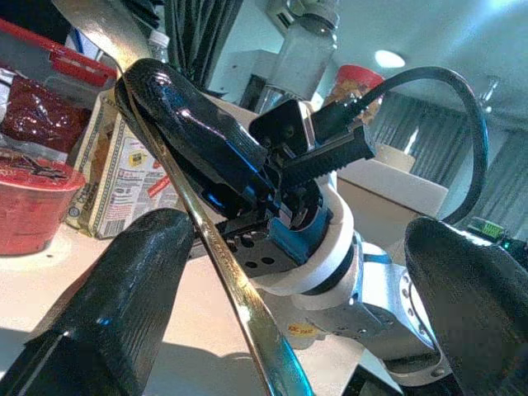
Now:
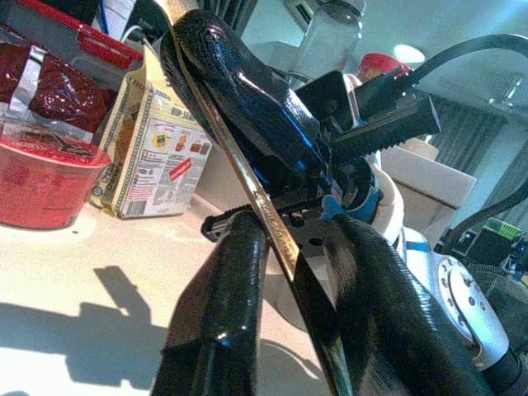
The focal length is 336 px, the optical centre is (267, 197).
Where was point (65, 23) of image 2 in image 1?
[36, 44]
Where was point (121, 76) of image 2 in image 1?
[96, 94]
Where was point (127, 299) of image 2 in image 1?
hidden
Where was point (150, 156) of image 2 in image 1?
[127, 175]
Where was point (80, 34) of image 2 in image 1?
[52, 54]
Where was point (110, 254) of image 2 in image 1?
hidden
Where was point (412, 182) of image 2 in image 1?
[389, 194]
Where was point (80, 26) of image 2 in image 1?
[52, 46]
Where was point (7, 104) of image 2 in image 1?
out of view
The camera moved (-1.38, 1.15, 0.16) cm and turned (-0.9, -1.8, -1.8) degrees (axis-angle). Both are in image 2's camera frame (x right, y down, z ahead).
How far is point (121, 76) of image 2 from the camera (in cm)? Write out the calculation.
In image 1: (96, 94)
Lens distortion: small
With the camera's turn undone = (96, 94) rotated by (0.9, 1.8, 1.8) degrees = (112, 85)
Shift in x = 112 - 121 = -9 px, too small to triangulate
Depth: about 48.6 cm
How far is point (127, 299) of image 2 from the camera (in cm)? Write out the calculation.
In image 1: hidden, so can't triangulate
Depth: about 28.5 cm
